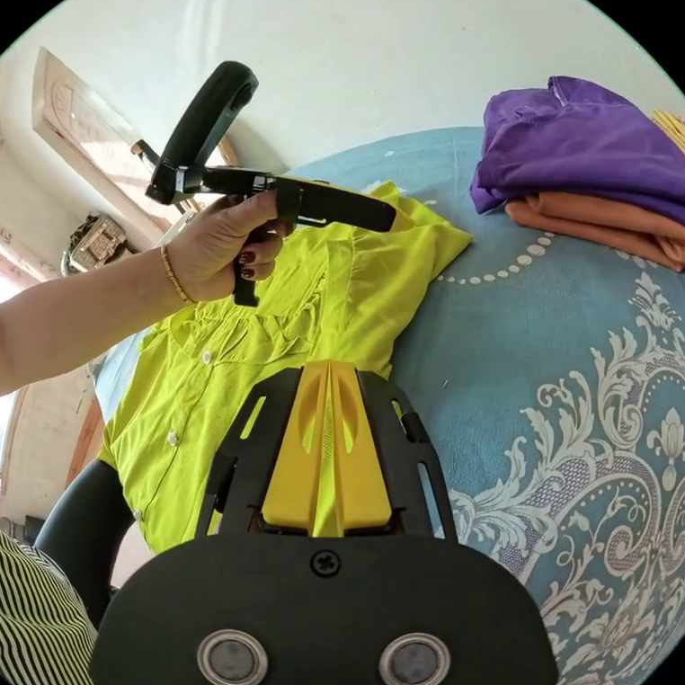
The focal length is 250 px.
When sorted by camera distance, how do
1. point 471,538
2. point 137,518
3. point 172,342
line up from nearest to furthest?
point 471,538 → point 137,518 → point 172,342

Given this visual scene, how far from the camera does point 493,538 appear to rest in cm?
14.0

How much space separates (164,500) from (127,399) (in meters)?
0.363

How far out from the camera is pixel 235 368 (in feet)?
1.214

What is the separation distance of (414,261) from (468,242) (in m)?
0.092

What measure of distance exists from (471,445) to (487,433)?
0.018 meters

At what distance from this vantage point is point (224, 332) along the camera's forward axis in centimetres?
44.3

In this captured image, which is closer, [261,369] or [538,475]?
[538,475]

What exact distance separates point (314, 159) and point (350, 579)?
115.9 cm

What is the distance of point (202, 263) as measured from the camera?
184mm

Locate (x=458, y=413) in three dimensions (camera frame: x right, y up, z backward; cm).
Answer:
(10.7, -6.2, -21.3)

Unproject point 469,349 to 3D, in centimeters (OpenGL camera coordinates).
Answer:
(13.0, -0.5, -24.1)

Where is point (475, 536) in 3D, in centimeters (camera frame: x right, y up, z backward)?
(11.0, -14.9, -14.7)

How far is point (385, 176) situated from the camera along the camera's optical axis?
519 mm

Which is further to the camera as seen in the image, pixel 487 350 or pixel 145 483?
pixel 145 483

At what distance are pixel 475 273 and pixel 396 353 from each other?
14.4cm

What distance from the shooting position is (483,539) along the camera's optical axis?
5.61 inches

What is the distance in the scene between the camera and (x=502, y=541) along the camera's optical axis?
0.443 feet

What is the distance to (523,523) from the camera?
135 millimetres

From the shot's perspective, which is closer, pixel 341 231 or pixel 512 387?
pixel 512 387

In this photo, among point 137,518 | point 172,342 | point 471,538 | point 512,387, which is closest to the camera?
point 471,538

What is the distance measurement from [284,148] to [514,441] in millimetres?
1183

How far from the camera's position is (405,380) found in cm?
25.3
